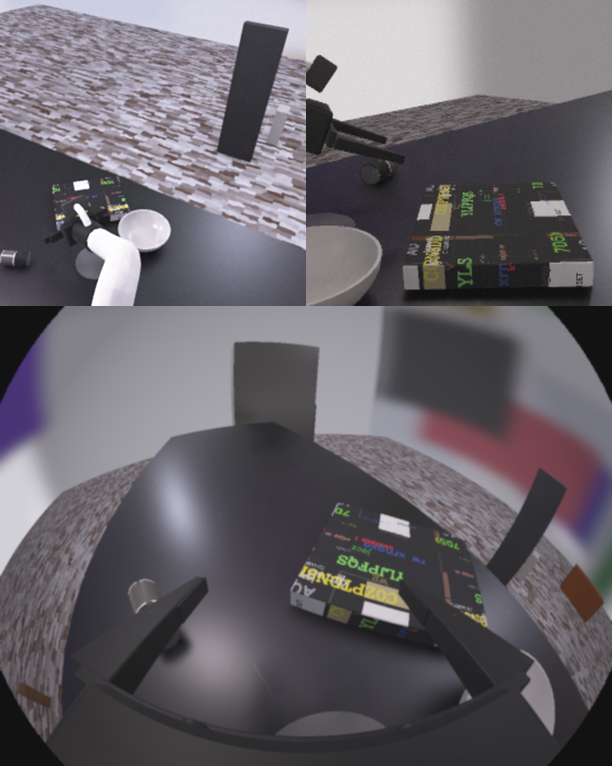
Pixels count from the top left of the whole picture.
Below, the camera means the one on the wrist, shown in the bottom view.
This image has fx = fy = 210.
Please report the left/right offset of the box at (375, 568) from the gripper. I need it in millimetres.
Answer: Right 69 mm.
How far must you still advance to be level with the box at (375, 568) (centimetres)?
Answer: 8.4 cm.
